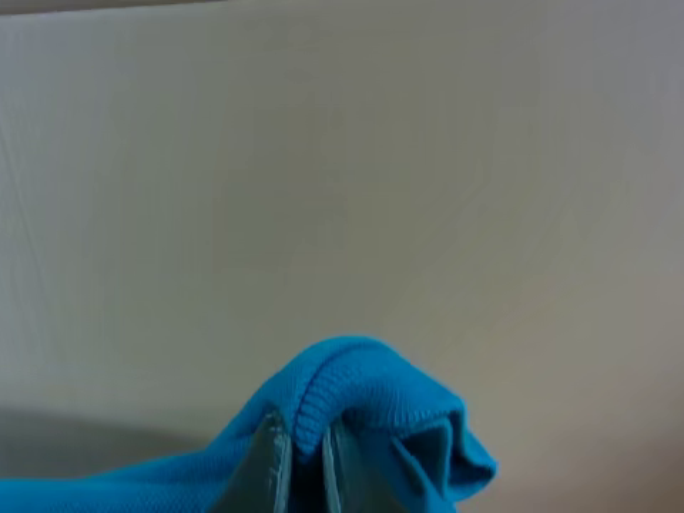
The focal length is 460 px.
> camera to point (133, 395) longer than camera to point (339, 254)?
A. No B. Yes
B. Yes
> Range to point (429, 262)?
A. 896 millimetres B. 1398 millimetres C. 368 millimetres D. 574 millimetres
C. 368 millimetres
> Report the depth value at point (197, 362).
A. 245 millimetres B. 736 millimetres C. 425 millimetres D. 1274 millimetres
C. 425 millimetres
